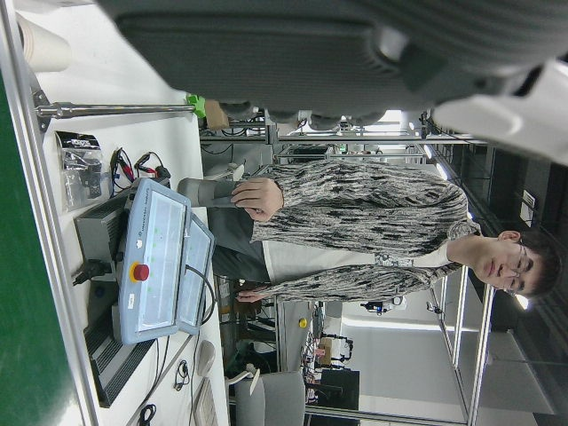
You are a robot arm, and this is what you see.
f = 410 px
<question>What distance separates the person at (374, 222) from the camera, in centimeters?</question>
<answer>115.6 centimeters</answer>
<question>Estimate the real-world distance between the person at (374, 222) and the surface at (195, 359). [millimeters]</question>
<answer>653 millimeters</answer>
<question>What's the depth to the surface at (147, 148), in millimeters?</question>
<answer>929 millimeters</answer>
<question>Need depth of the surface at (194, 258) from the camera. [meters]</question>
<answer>1.020 meters</answer>
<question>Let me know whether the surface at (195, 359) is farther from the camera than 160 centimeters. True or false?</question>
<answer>false</answer>
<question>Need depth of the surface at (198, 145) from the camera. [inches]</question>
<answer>46.1 inches</answer>
